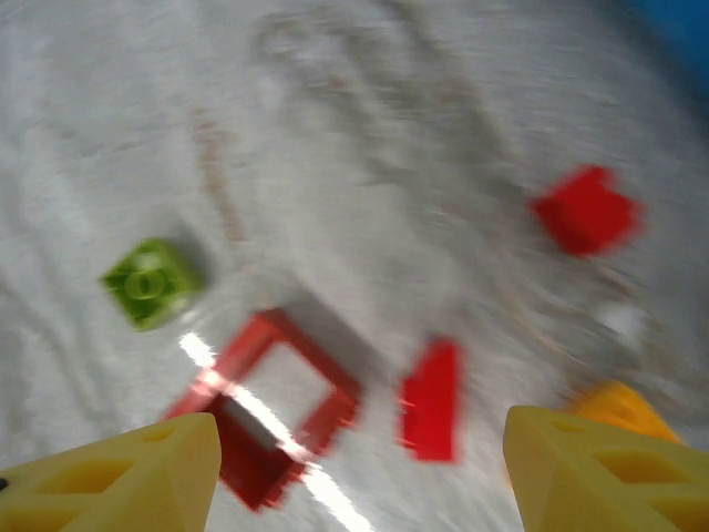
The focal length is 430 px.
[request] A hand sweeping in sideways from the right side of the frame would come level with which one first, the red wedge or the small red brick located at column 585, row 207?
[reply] the small red brick
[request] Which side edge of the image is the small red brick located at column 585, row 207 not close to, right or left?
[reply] left
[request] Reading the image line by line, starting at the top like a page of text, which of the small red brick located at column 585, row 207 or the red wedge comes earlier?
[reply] the small red brick
